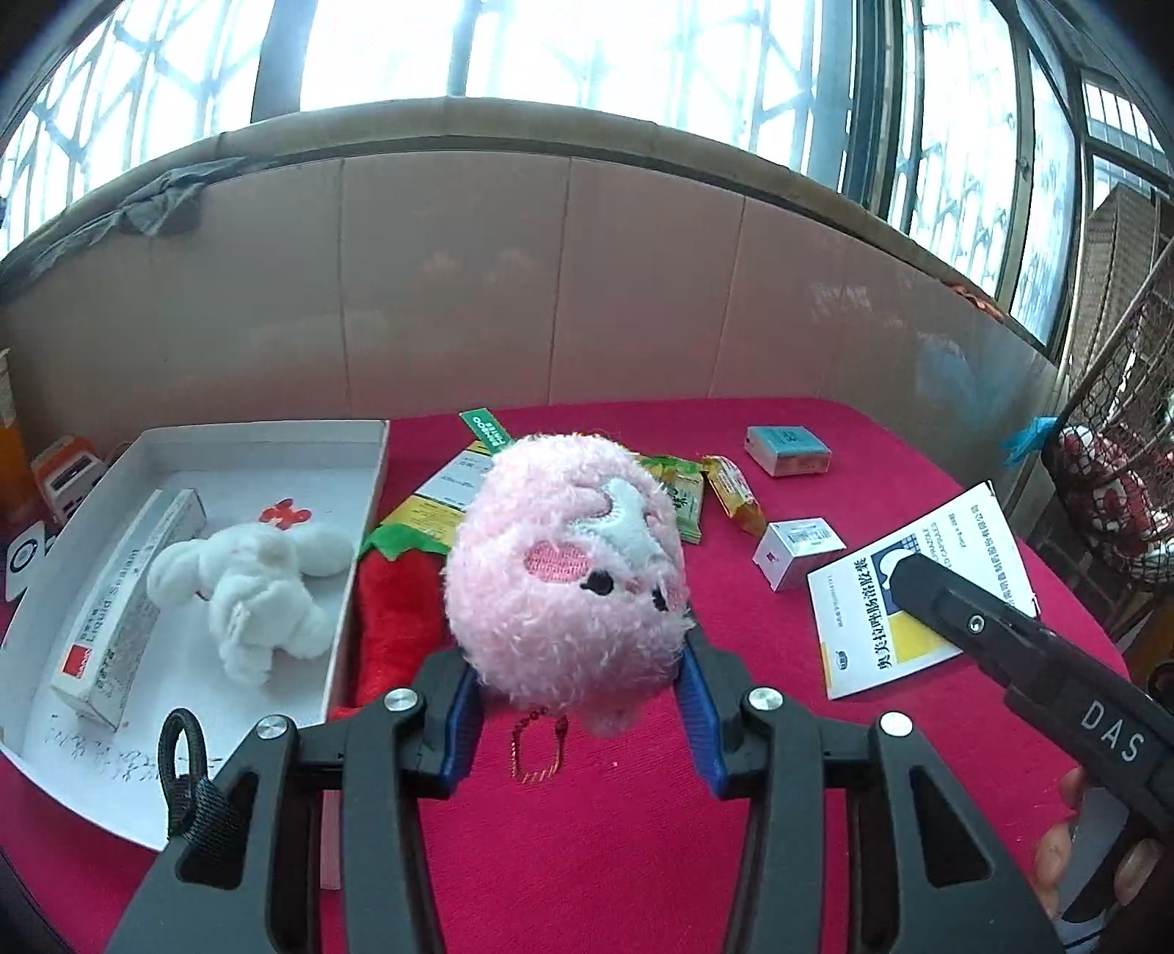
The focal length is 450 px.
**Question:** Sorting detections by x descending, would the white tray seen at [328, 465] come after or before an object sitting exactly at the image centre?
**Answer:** After

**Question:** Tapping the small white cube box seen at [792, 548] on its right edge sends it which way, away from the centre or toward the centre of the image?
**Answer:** Toward the centre

